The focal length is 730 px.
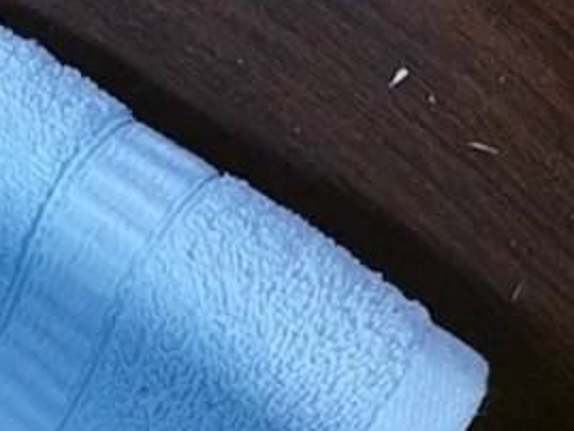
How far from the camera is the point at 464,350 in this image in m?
0.139

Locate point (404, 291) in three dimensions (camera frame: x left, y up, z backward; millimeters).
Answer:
(-25, -16, -150)

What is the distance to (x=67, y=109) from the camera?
0.140 metres

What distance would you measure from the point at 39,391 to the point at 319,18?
3.96 inches

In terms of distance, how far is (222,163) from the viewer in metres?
0.153

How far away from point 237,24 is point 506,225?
0.240 ft

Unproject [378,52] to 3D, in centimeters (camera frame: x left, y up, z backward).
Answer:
(-2.1, 3.6, -15.8)

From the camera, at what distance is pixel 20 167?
13.8cm

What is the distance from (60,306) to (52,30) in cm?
6.5

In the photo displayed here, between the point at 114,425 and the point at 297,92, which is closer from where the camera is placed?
the point at 114,425

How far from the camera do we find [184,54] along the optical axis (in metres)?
0.157

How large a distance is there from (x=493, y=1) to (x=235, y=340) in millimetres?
97

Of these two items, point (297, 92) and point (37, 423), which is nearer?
point (37, 423)

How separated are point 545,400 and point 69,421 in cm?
10.1

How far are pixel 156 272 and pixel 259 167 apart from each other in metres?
0.033

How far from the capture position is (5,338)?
139 mm

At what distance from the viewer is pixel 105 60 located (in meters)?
0.157

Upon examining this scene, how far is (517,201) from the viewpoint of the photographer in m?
0.153

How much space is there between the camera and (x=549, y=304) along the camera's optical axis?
0.150 meters

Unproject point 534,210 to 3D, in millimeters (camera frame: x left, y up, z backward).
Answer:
(-54, 2, -153)
